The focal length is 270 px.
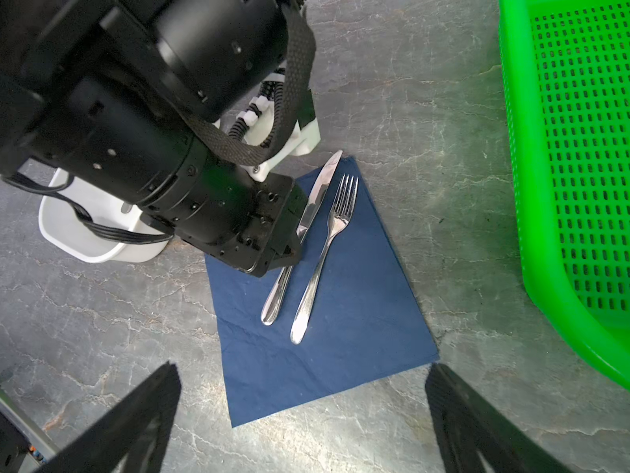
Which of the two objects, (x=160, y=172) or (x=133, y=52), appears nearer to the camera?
(x=133, y=52)

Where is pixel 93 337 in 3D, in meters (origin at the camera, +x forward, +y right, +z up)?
(0.320, -0.276, -0.117)

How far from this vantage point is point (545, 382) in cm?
21.4

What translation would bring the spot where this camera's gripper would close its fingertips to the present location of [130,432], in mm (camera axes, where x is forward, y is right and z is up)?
(-19, -48, -7)

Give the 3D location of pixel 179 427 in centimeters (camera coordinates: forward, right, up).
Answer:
(26.8, -13.7, -18.0)

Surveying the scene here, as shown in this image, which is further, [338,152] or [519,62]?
[338,152]

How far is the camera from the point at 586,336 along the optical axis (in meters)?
0.138

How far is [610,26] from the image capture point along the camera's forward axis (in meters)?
0.262

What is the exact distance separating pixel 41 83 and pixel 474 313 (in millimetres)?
294

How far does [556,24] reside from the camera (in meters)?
0.276

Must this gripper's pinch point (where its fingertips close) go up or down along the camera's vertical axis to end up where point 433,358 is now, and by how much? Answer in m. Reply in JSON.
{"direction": "down", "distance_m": 0.048}

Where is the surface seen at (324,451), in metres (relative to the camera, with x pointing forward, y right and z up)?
(0.235, 0.007, -0.172)

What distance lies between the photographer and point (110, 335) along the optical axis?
0.315 m

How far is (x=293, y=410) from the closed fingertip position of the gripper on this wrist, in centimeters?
18.4

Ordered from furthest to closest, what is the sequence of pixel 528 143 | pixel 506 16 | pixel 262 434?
pixel 262 434 → pixel 506 16 → pixel 528 143

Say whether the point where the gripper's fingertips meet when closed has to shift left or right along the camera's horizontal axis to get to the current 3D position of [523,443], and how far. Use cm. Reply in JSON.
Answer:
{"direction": "right", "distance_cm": 5.2}

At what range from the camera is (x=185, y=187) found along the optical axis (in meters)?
0.137

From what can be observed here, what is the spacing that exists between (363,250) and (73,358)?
37.5cm

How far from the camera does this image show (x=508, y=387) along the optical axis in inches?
8.60

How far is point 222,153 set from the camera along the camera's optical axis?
144 mm

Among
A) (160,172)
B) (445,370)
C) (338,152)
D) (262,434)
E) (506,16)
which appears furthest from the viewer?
(338,152)

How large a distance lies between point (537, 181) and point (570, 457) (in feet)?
0.618

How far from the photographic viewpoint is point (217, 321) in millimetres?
285

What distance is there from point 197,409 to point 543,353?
12.21 inches

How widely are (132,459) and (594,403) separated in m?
0.289

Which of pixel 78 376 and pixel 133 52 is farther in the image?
pixel 78 376

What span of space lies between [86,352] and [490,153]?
1.638ft
